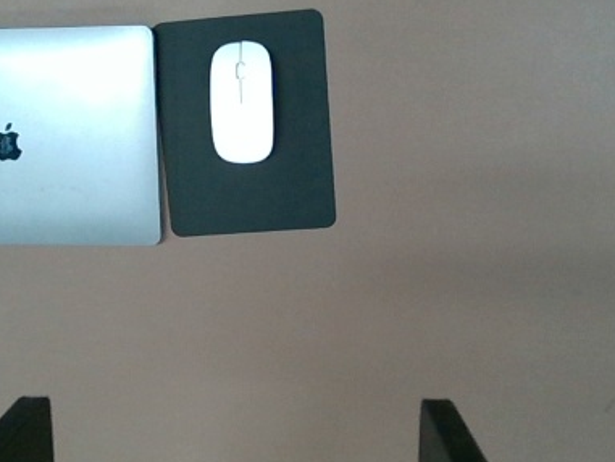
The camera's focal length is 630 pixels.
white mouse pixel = (242, 100)
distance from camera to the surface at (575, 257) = 62.4 cm
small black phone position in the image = Small black phone not visible
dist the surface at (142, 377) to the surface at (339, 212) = 26.8 cm
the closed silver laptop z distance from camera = 59.1 cm
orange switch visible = False
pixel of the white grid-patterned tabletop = No white grid-patterned tabletop in view
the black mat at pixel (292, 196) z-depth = 61.1 cm
